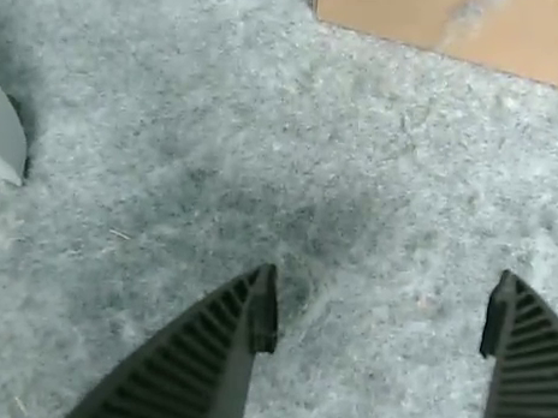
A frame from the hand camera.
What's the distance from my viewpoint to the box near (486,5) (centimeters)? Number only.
19.2
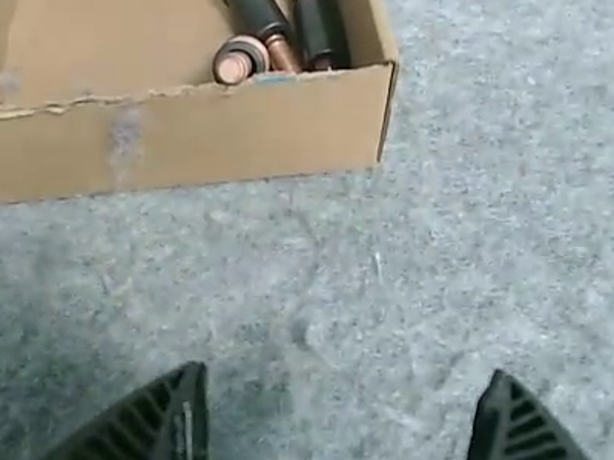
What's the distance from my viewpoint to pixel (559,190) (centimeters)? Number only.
25.2
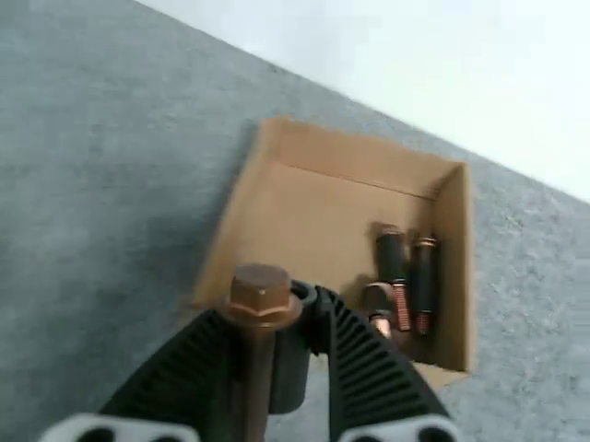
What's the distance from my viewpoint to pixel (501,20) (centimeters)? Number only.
29.6
